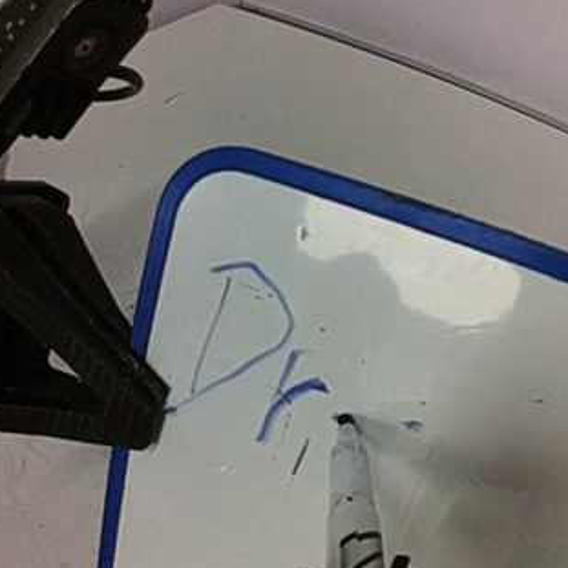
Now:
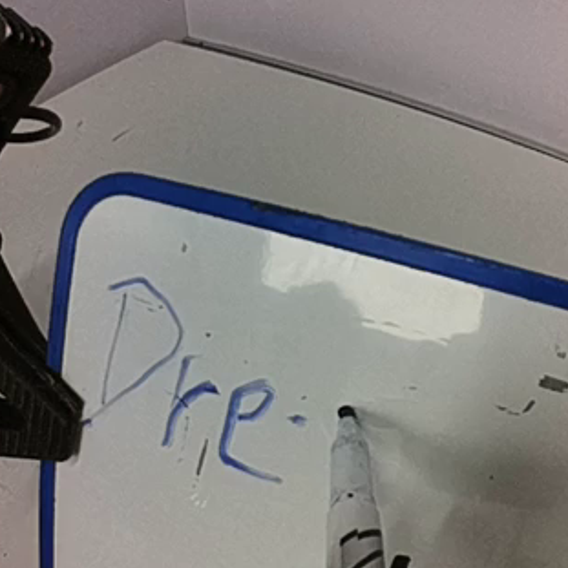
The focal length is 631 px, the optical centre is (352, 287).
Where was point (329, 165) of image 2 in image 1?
[388, 143]
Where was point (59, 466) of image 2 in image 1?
[133, 454]
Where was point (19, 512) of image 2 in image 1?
[57, 482]
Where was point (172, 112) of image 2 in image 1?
[227, 77]
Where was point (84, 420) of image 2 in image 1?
[168, 408]
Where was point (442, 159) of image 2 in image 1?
[502, 147]
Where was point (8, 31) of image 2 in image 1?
out of view
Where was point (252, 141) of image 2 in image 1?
[310, 113]
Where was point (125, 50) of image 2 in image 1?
[178, 10]
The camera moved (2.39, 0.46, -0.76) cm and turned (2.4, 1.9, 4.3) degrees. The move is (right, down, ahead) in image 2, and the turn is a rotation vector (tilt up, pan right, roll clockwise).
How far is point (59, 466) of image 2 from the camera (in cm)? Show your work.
Match in image 1: (133, 454)
Lens distortion: too large to triangulate
Estimated depth ≈ 16.5 cm
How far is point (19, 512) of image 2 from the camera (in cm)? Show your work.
Match in image 1: (57, 482)
Lens distortion: too large to triangulate
Estimated depth ≈ 29.0 cm
